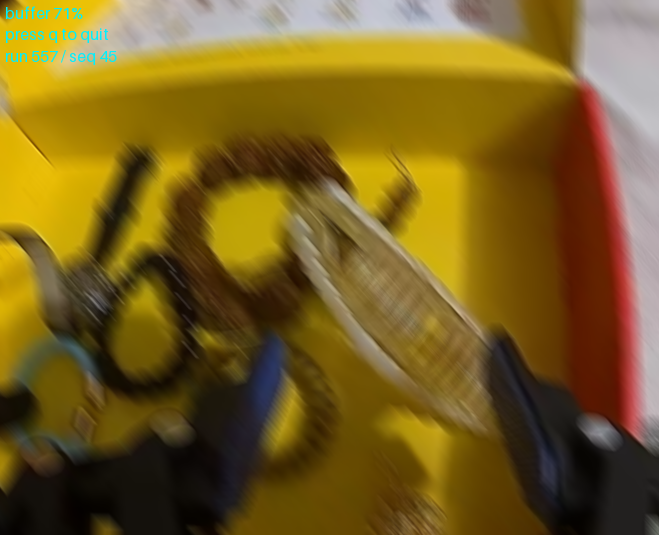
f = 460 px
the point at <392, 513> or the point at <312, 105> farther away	point at <312, 105>
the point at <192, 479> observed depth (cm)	7.1
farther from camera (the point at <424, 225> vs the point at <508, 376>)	point at <424, 225>
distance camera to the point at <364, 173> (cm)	21.1
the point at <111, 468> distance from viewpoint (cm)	7.3
